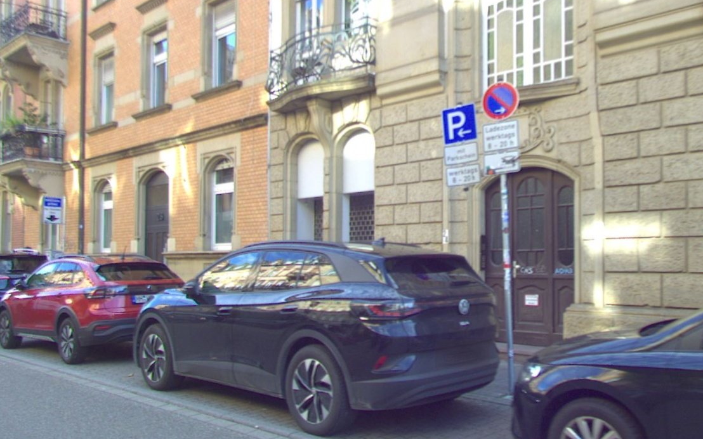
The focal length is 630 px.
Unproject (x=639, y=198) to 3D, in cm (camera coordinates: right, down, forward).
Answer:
(340, -25, 722)

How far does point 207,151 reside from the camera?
14166 mm

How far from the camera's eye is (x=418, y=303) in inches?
191

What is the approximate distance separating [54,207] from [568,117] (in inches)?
608

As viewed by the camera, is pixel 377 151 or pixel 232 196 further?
pixel 232 196

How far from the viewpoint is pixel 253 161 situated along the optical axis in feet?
42.4

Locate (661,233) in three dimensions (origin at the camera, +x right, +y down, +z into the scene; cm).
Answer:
(358, 15, 702)

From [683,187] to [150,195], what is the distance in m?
13.2

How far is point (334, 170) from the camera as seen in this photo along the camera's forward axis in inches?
444

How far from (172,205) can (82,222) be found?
499cm

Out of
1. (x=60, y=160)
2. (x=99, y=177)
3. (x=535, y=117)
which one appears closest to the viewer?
(x=535, y=117)

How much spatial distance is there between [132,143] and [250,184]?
533 centimetres

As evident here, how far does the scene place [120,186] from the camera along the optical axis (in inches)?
673

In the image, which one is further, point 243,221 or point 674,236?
point 243,221

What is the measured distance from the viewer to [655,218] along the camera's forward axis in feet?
23.2

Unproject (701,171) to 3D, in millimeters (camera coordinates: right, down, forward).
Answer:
(3885, -521, 6745)

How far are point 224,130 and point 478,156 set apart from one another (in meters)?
7.73

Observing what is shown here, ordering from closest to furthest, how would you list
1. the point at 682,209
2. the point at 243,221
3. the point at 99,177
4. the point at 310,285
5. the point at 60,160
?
the point at 310,285 → the point at 682,209 → the point at 243,221 → the point at 99,177 → the point at 60,160

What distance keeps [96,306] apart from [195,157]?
20.0ft

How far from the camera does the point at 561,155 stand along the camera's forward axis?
8169mm

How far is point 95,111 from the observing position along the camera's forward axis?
733 inches

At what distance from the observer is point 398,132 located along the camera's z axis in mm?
10042

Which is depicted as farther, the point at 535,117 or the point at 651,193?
the point at 535,117
